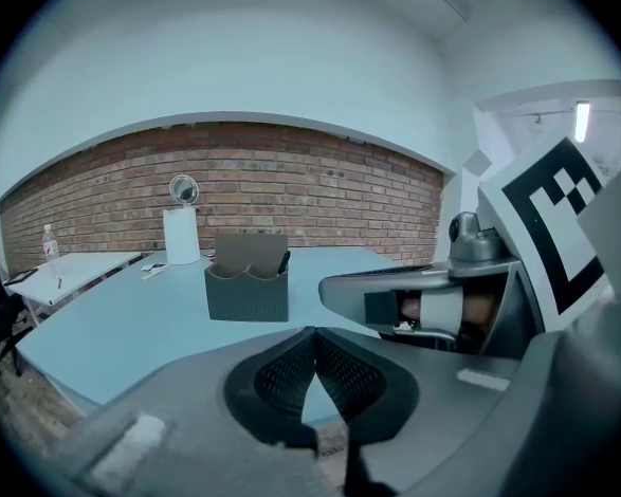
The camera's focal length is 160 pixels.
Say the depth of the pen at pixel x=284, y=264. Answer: Approx. 27.4 centimeters
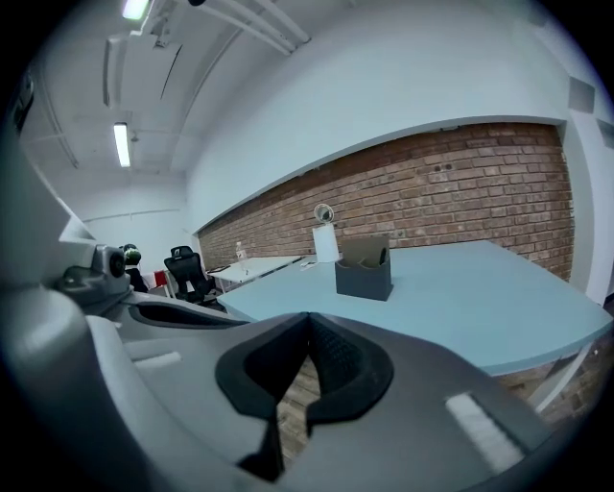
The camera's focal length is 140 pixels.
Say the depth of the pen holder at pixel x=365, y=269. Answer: Approx. 36.5 centimeters
